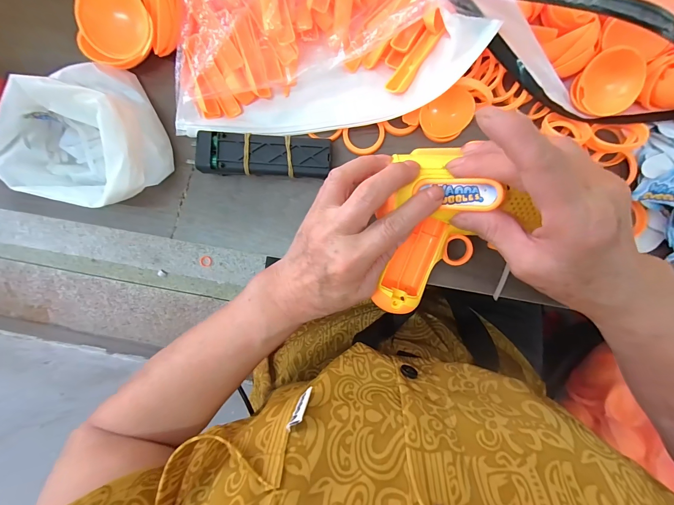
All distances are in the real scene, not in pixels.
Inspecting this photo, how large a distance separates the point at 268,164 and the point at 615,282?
235 millimetres

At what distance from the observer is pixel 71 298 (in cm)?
109.6

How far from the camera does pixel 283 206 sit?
26.6cm

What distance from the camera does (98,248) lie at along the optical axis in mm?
1093

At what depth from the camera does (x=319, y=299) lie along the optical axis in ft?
0.69

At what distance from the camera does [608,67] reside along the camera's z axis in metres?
0.22

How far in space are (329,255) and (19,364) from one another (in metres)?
1.21

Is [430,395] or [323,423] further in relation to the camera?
[430,395]

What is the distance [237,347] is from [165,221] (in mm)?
134

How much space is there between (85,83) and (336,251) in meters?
0.25

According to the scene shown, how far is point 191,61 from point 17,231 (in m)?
1.43

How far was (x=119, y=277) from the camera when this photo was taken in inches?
42.26

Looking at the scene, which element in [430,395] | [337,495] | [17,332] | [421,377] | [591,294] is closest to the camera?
[337,495]

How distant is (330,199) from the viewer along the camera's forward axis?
0.20 meters

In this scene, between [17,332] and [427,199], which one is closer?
[427,199]

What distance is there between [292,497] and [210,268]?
0.99m

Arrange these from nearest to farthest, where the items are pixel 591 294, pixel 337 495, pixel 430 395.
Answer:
pixel 337 495
pixel 591 294
pixel 430 395

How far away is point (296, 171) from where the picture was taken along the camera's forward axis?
0.25 m

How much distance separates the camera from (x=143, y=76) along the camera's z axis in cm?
26.7

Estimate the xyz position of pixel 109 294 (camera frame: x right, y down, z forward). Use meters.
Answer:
(-0.819, 0.153, 1.091)

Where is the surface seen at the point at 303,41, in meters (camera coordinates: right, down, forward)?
(-0.028, -0.174, 0.249)

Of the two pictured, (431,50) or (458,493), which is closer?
(458,493)

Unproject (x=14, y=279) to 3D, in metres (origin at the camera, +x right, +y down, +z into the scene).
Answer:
(-1.208, 0.102, 1.136)
